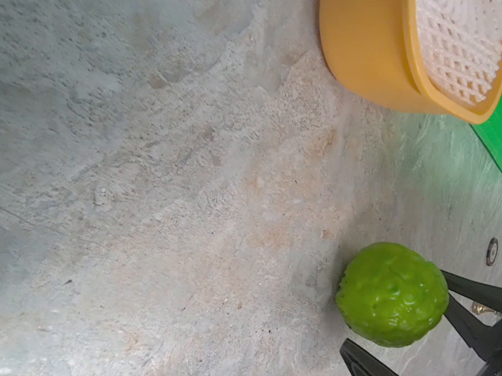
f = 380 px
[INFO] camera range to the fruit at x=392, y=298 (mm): 249
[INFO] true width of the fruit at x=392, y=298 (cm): 7.0
